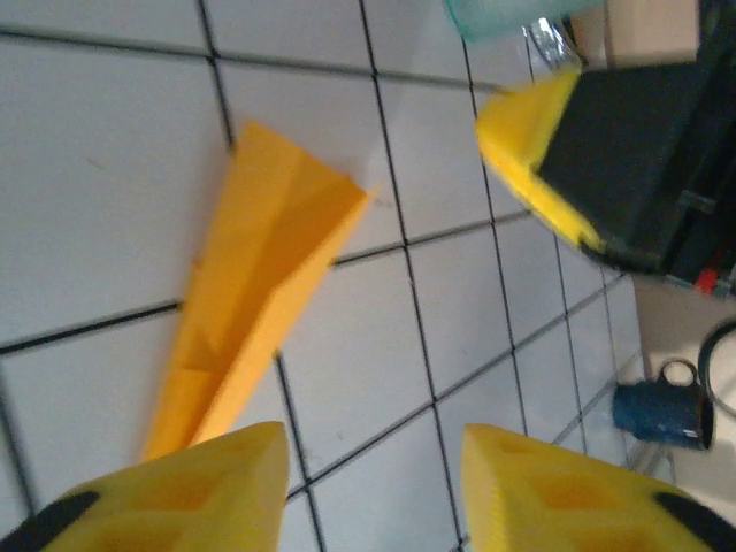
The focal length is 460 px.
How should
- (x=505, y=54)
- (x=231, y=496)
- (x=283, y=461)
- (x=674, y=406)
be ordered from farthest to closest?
1. (x=674, y=406)
2. (x=505, y=54)
3. (x=283, y=461)
4. (x=231, y=496)

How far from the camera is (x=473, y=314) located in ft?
1.044

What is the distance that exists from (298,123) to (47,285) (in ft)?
0.426

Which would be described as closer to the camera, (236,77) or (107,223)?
(107,223)

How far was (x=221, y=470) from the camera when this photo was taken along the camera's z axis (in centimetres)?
7.1

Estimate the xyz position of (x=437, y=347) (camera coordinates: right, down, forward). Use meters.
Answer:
(0.046, 0.044, 0.290)

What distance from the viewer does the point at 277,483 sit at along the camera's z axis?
3.28 inches

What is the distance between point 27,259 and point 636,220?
191 mm

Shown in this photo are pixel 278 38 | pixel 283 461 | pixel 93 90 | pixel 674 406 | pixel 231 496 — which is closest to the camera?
pixel 231 496

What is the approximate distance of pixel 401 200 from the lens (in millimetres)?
272

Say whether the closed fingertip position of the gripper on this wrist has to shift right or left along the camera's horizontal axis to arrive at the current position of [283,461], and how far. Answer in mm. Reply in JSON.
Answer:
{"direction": "left", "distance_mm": 17}

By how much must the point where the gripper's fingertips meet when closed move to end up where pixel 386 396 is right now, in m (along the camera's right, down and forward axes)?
(0.010, 0.032, 0.164)

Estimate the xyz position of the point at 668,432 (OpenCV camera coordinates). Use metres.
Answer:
(0.306, 0.156, 0.455)

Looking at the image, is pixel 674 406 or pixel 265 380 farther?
pixel 674 406

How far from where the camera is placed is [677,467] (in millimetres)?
625

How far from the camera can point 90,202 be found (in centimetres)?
16.1

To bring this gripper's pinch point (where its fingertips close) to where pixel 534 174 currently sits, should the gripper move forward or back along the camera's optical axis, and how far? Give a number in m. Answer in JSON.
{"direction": "forward", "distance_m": 0.051}

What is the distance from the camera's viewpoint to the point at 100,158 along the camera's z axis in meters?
0.164

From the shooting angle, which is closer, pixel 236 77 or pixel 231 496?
pixel 231 496

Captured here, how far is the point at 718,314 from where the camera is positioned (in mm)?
552

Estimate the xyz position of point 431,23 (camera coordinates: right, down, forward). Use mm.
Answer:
(44, -169, 299)

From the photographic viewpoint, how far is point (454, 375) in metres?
0.301

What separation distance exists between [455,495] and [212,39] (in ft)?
0.962

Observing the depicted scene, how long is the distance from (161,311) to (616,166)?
0.546 ft

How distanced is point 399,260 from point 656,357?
1.699 ft

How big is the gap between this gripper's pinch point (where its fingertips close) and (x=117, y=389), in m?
0.116
